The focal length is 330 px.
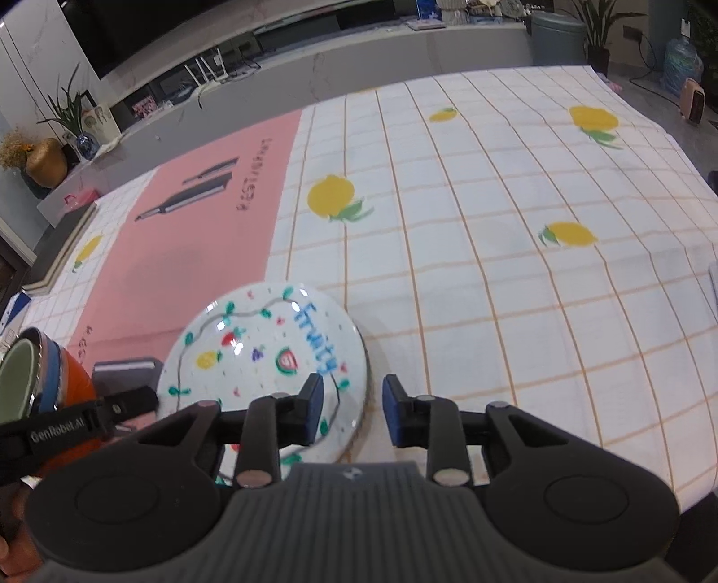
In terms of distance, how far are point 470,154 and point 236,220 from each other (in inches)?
9.69

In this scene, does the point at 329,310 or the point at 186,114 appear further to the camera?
the point at 186,114

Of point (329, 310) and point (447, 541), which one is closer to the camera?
point (447, 541)

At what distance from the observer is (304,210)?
305mm

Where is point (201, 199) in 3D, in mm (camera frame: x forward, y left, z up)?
(376, 192, 129)

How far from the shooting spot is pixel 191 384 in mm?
199

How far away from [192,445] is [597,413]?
0.197 m

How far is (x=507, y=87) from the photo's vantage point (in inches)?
14.78

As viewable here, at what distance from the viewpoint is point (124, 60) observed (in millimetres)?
1024

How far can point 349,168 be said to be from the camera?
0.326 m

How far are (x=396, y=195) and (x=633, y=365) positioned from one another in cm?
23.3

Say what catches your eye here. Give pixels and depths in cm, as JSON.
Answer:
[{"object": "tablecloth", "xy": [515, 279], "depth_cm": 21.1}, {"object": "fruit-painted plate", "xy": [269, 354], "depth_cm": 20.1}]

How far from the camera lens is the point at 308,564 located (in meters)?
0.036

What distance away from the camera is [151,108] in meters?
1.373

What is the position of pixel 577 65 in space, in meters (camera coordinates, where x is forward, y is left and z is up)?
(0.846, -0.874, 0.933)

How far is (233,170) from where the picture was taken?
39.6cm

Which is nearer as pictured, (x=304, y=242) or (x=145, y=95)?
(x=304, y=242)

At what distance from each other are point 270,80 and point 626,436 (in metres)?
1.544
